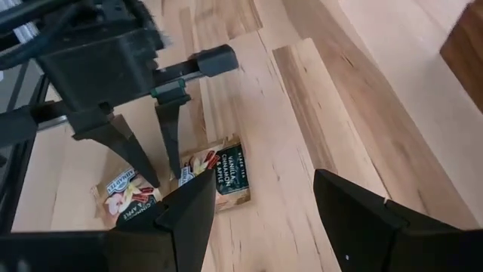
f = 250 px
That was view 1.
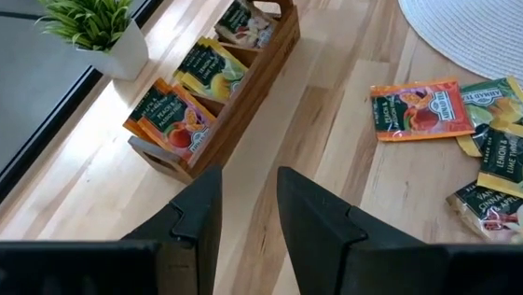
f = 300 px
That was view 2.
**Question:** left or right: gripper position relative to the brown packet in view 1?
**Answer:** Right

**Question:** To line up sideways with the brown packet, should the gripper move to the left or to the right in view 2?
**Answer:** Right

